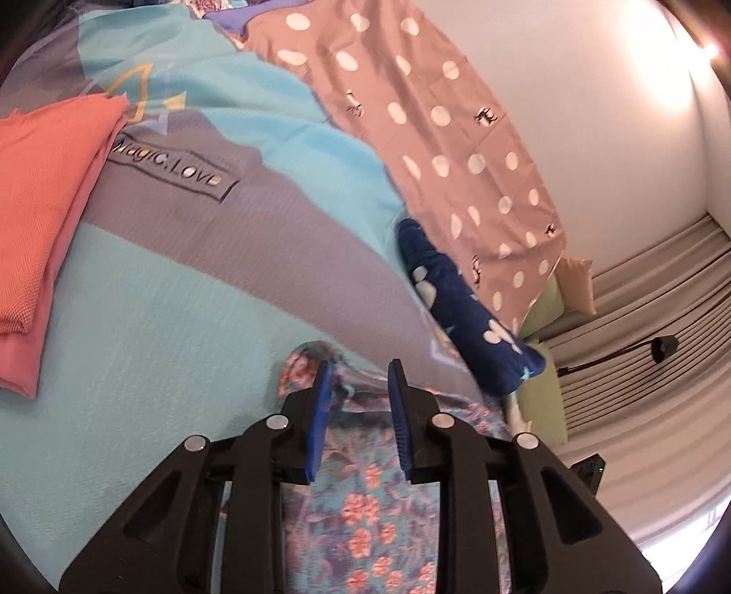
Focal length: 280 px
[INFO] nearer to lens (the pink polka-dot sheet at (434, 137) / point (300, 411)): point (300, 411)
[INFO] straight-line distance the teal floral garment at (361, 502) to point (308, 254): 18.9 cm
